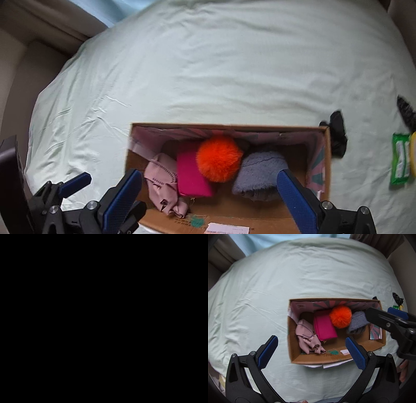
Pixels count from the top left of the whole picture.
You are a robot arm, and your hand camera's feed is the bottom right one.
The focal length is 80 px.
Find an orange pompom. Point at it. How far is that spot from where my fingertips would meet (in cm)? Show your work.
Where the fingertips would meet: at (312, 336), depth ≈ 13.1 cm
Orange pompom: at (340, 316), depth ≈ 22.2 cm
Forward = object depth - fingertip depth = 22.2 - 13.1 = 9.1 cm
Right of the fingertips ≈ 8.3 cm
Down from the fingertips ≈ -3.0 cm
Total distance = √(forward² + right² + down²) = √(9.1² + 8.3² + (-3.0)²) = 12.7 cm
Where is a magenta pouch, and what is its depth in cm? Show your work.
Pixel: (324, 326)
Edges: (321, 310), (327, 339)
Apparent size = √((327 - 321)² + (339 - 310)²) = 30 px
Actual size ≈ 9.8 cm
Distance = focal length · actual size / apparent size = 80 · 9.8 / 30 = 26.1 cm
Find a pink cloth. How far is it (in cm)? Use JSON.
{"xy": [307, 335], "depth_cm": 24.3}
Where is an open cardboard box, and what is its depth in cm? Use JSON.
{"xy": [319, 358], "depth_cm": 19.2}
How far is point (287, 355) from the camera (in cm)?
26.3
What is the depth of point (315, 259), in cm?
35.1
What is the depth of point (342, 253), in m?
0.362
